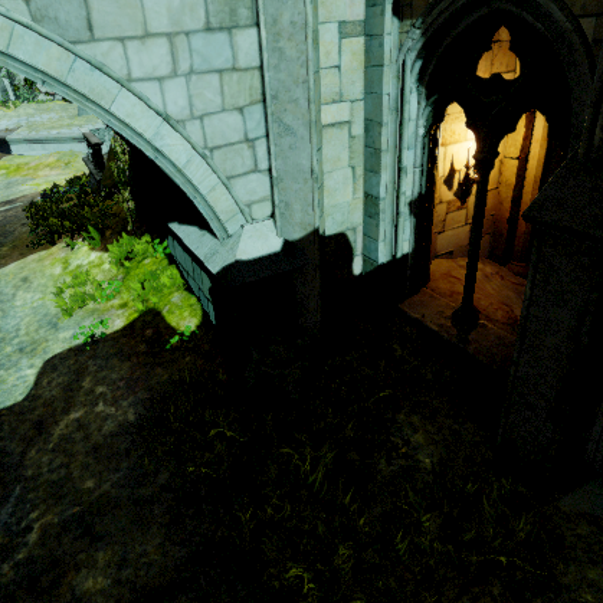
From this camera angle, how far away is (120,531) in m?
5.02

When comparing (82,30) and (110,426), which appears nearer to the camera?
(82,30)

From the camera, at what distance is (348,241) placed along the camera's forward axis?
6.97 meters

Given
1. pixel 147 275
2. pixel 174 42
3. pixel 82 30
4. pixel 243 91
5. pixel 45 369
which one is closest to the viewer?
pixel 82 30

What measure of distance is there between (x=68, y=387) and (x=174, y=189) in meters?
3.85

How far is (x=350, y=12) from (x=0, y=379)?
7351mm

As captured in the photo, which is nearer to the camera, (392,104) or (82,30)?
(82,30)

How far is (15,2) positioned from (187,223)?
3733 mm

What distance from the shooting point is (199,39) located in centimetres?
494

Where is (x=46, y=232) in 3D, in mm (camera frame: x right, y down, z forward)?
(-6166, -1702, 10518)

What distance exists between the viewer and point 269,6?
479 centimetres

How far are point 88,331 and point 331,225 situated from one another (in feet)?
14.8

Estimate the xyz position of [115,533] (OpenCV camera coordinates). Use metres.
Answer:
(-2.03, 2.49, 5.01)

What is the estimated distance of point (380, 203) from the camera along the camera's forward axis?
21.2 feet

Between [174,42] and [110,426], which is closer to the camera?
[174,42]

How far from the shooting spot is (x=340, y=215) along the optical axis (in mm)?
6678

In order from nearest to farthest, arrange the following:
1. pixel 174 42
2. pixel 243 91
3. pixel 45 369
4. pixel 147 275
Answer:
pixel 174 42
pixel 243 91
pixel 45 369
pixel 147 275

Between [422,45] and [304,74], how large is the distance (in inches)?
55.6

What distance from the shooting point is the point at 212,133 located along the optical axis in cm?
547

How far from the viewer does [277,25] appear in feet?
16.0

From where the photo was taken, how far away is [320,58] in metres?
5.49

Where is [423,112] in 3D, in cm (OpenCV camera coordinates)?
(152, -240, 581)

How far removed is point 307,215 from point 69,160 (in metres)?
17.2
